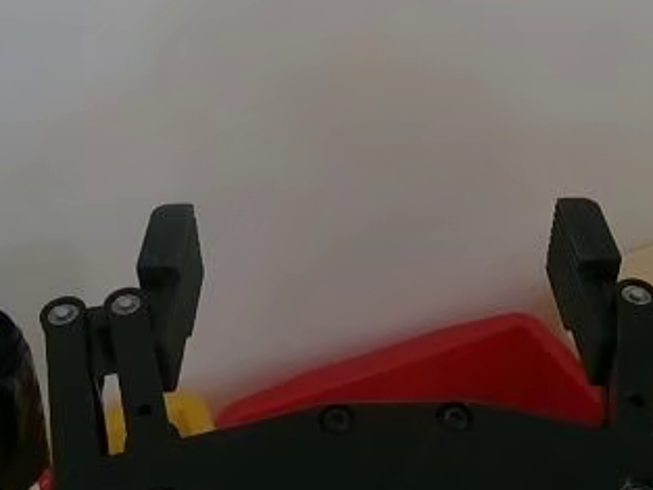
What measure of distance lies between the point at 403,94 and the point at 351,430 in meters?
0.275

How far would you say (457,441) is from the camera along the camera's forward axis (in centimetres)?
11.4

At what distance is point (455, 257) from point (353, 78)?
124 mm

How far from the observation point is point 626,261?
494 mm

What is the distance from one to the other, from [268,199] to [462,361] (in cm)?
15.5

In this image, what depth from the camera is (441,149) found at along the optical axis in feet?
1.301

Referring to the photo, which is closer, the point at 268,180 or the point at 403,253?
the point at 268,180

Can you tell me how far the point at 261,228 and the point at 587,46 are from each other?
18.6 cm

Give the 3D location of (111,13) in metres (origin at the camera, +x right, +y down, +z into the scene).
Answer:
(-0.081, -0.087, 0.302)

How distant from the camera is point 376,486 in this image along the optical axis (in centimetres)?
10.8

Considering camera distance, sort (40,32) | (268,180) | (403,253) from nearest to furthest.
(40,32)
(268,180)
(403,253)

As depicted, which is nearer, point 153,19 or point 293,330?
point 153,19

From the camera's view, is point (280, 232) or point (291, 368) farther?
point (291, 368)

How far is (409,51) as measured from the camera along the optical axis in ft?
1.188

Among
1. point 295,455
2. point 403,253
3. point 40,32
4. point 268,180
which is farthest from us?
point 403,253

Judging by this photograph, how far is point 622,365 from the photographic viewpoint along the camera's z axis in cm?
14.2

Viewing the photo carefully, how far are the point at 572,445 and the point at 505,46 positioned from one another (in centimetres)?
30.0

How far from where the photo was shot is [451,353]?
0.448 meters

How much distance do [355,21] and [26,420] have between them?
0.203 m

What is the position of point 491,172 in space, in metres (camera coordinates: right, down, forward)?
(0.084, -0.037, 0.416)

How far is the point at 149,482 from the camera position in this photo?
0.364ft

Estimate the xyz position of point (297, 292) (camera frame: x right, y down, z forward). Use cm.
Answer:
(-1.4, 2.3, 40.3)

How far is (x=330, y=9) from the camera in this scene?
337mm
